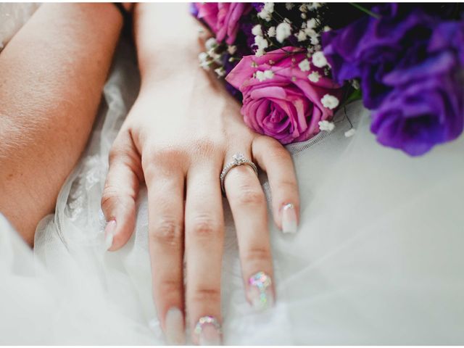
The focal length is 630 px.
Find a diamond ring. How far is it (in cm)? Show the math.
Pixel: (233, 164)
Edge pixels: (220, 180), (247, 159)
Apparent span = √((247 - 220)² + (180 - 159)²) = 34 px
Physical span ≈ 1.7 cm
Distance = focal length × physical span / apparent span = 630 × 1.7 / 34 = 31.5 cm
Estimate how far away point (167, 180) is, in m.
0.314
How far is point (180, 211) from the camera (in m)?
0.306
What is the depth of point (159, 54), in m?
0.388
